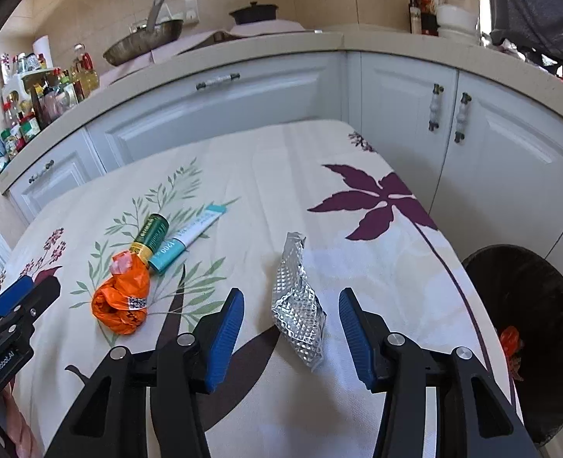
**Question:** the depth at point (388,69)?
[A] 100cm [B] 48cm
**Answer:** B

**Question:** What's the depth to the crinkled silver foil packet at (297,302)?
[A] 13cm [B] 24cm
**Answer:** A

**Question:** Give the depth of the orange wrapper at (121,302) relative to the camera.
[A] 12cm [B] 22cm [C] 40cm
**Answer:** A

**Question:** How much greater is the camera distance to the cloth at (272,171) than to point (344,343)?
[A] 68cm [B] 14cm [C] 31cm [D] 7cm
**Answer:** B

